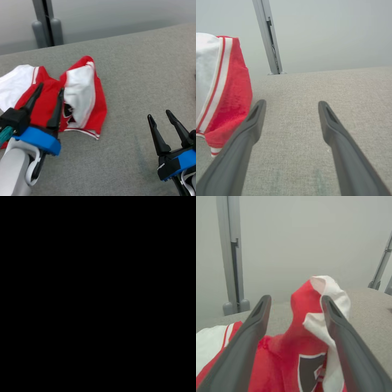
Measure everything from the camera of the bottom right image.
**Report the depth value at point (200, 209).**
394mm

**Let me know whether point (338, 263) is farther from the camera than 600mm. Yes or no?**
yes

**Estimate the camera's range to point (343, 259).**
778mm

